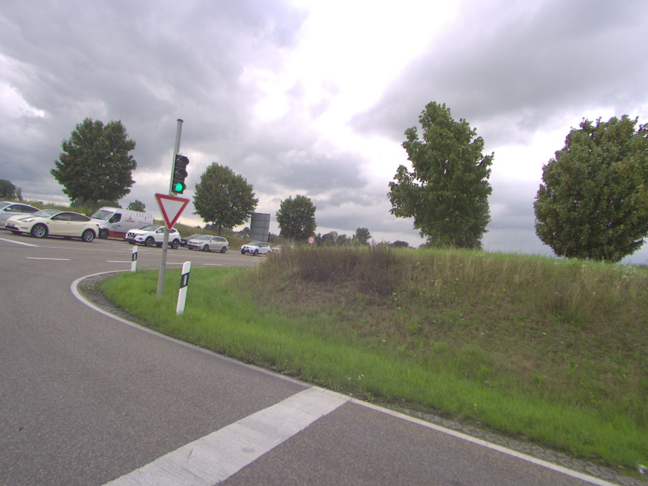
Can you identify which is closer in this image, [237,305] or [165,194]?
[165,194]

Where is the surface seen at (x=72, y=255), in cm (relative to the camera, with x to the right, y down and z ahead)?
(-953, 47, 1510)

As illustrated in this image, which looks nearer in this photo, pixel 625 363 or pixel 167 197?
pixel 625 363

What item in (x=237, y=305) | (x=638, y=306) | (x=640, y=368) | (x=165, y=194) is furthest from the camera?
(x=237, y=305)

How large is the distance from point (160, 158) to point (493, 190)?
13133mm

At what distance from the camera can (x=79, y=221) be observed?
23.1 m

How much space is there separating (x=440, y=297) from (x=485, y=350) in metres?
1.73

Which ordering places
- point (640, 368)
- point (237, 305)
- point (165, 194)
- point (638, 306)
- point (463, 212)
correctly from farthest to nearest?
1. point (463, 212)
2. point (237, 305)
3. point (165, 194)
4. point (638, 306)
5. point (640, 368)

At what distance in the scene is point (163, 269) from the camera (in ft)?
46.8

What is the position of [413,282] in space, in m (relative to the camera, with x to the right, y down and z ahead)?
(2.00, 0.86, 8.93)

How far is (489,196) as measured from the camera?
1649 centimetres

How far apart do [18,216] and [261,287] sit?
17909 mm

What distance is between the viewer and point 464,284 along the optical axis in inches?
333

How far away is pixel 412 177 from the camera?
15.9m

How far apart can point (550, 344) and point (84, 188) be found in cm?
4455

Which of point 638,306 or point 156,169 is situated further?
point 156,169

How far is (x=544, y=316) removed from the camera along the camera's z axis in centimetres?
718

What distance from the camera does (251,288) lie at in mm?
10709

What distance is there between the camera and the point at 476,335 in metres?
7.16

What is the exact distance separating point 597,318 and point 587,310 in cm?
20

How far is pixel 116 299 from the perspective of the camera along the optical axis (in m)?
7.96

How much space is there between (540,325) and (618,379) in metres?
1.54

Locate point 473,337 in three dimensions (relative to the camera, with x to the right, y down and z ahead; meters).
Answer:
(2.68, 1.63, 7.14)
